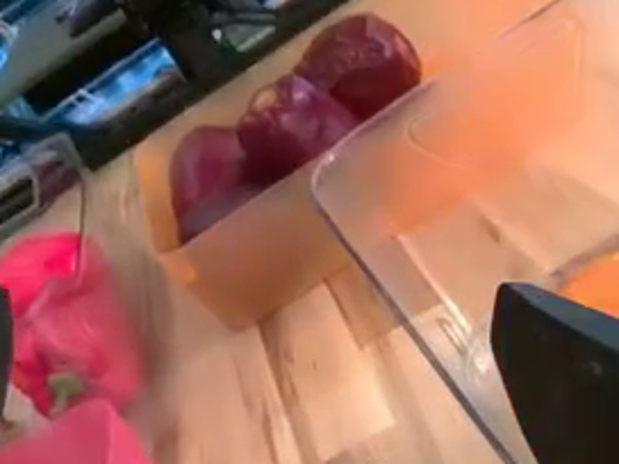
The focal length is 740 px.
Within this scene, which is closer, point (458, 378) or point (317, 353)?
point (458, 378)

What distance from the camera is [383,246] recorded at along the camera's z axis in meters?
0.41

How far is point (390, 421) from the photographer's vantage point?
320mm

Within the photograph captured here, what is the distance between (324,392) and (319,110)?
161 mm

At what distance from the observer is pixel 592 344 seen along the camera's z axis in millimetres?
92

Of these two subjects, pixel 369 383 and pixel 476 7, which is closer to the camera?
pixel 369 383

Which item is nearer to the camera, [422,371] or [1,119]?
[422,371]

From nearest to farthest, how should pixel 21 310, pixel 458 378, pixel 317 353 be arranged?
pixel 458 378, pixel 317 353, pixel 21 310

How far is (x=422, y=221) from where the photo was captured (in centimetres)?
41.3

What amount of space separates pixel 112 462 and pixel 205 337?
0.511ft

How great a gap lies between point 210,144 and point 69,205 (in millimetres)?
291

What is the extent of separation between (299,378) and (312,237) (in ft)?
0.25

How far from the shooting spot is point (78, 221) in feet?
2.19

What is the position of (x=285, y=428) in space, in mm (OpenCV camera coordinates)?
(-12, 89, 344)

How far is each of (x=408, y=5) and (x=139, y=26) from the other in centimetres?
30.5

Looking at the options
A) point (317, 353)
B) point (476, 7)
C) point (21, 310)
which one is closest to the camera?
point (317, 353)

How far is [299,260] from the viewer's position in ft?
1.32

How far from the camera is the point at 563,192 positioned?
0.38m

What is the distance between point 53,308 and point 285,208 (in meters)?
0.14

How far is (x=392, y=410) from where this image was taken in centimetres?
32.3

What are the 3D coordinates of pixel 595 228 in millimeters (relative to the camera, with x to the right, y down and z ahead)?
(124, -2, 348)

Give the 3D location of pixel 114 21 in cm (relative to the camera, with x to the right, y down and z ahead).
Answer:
(-28.2, -30.5, 103.1)

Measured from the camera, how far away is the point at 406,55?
18.90 inches
